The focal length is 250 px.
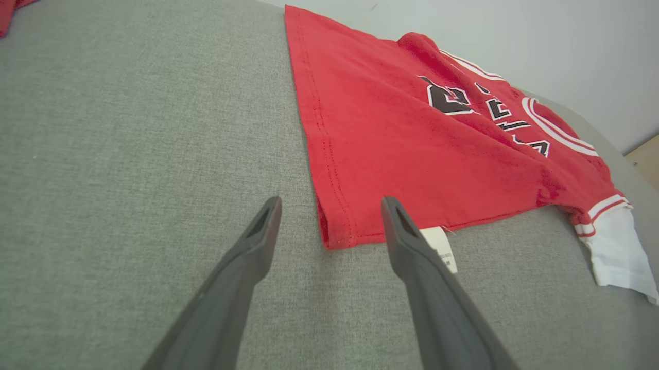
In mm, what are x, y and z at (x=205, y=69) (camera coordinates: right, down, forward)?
(-92, -82, 188)

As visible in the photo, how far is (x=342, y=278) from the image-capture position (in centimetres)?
13.8

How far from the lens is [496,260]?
17.8cm

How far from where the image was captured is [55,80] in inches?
5.82

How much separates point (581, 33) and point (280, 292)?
35.06 inches

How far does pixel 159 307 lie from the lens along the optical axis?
0.11m

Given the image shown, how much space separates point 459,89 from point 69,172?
0.36 metres

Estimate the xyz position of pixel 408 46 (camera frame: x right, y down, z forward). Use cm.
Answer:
(10.8, -17.6, 33.5)

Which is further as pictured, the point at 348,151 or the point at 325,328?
the point at 348,151

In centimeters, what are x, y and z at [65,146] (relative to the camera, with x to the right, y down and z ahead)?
(-14.0, -1.7, 12.8)

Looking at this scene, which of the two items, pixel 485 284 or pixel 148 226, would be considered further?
pixel 485 284

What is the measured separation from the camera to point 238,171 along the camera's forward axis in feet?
0.49

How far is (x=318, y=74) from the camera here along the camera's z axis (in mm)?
224

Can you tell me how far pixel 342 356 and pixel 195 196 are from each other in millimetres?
112

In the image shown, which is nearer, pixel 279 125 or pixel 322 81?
pixel 279 125

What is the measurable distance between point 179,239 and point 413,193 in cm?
14.7

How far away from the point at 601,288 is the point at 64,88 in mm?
425

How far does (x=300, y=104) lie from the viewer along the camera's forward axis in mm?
196

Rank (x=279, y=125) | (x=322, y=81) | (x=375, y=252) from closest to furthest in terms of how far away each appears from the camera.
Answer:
(x=375, y=252)
(x=279, y=125)
(x=322, y=81)

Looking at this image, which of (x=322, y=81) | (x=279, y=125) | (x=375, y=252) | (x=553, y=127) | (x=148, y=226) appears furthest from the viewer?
(x=553, y=127)

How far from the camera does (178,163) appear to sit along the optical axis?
5.57 inches

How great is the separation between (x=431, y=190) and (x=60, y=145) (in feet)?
0.75

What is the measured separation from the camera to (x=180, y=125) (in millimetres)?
154
